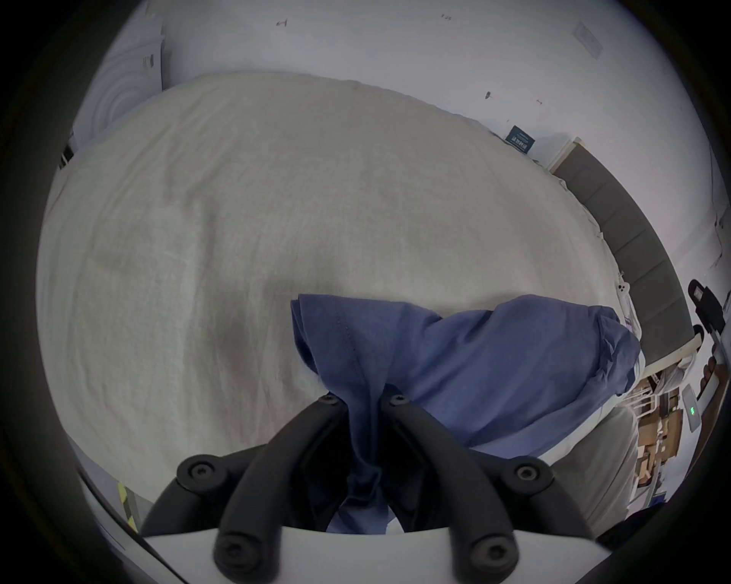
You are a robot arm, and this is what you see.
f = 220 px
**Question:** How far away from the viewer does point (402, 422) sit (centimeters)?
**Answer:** 7.2 cm

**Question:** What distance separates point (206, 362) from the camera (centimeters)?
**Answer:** 10.2 cm

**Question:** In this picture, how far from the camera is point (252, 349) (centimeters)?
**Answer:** 11.5 cm

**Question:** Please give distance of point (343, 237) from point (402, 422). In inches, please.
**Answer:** 5.5 in

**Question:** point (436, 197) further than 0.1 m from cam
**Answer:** Yes

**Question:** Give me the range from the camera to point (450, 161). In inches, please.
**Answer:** 12.2 in

